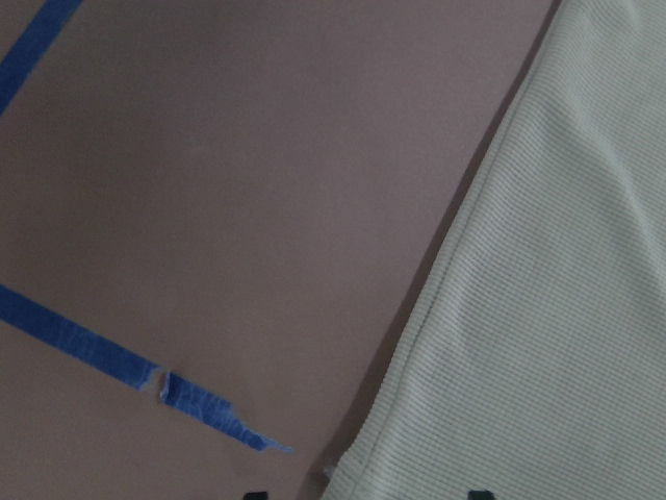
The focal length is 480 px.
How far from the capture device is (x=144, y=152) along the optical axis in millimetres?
171

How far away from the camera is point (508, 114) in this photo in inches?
7.67

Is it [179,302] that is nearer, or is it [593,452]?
[179,302]

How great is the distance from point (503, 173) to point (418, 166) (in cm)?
3.5

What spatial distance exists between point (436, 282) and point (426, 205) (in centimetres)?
3.0

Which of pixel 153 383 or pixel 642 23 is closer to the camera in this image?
pixel 153 383

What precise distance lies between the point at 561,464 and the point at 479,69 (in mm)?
158

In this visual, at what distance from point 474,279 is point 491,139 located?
0.06 m

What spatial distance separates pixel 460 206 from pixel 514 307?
4.5 centimetres

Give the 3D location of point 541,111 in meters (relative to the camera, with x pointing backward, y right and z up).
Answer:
(-0.197, 0.085, 0.057)

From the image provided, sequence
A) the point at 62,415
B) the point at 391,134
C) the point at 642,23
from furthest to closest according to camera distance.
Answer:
the point at 642,23 > the point at 391,134 > the point at 62,415

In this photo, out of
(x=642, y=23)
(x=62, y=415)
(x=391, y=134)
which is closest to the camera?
(x=62, y=415)

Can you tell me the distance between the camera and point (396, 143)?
18.6cm

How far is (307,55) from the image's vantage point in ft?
0.60

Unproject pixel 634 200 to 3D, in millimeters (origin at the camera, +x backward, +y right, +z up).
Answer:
(-201, 125, 22)

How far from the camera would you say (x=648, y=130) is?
20.4 cm

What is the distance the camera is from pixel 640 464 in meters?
0.19

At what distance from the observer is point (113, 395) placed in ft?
0.53

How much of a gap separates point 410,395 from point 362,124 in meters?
0.10

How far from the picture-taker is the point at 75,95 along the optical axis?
0.17m

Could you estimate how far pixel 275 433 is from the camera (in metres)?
0.17

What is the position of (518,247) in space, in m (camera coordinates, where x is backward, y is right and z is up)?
(-0.191, 0.073, 0.002)

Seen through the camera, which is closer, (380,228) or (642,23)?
(380,228)
